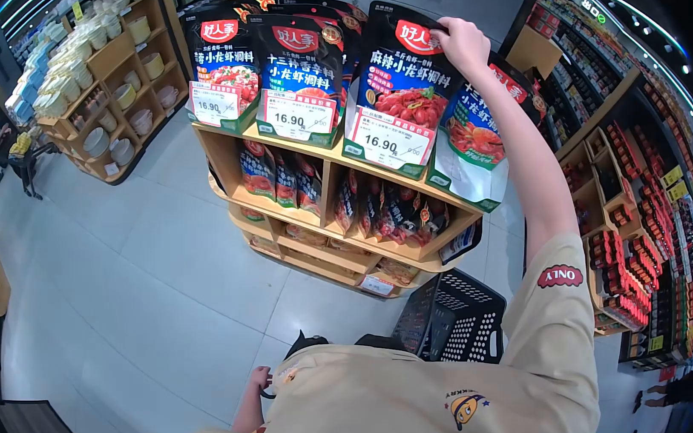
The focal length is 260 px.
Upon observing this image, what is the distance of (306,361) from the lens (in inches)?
17.06

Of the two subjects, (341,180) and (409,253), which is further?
(409,253)

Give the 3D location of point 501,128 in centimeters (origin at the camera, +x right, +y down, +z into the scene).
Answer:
(19.6, -11.4, 27.5)

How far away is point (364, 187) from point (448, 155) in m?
0.292

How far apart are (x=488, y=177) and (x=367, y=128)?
31.5 centimetres

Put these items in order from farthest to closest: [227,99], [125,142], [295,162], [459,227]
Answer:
1. [125,142]
2. [295,162]
3. [459,227]
4. [227,99]

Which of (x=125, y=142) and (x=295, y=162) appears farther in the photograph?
(x=125, y=142)

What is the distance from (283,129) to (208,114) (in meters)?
0.194

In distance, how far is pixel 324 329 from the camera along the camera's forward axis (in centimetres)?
137.3

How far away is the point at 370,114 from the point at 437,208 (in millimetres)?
325

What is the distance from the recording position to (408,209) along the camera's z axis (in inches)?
28.07

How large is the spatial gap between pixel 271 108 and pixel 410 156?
0.946 feet

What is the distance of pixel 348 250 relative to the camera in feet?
3.712

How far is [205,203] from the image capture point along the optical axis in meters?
1.400

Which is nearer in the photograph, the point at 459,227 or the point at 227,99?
the point at 227,99

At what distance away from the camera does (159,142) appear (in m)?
1.808

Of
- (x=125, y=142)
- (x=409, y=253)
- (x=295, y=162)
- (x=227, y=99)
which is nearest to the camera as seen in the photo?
(x=227, y=99)

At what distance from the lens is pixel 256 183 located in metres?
0.821

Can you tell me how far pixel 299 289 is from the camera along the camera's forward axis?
1.433m

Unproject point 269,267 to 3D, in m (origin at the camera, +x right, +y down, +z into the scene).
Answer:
(-0.442, 0.289, 1.438)

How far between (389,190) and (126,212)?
1976 mm

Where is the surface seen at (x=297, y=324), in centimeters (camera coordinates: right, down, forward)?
(-27.3, 60.8, 137.0)

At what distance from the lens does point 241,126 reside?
517mm
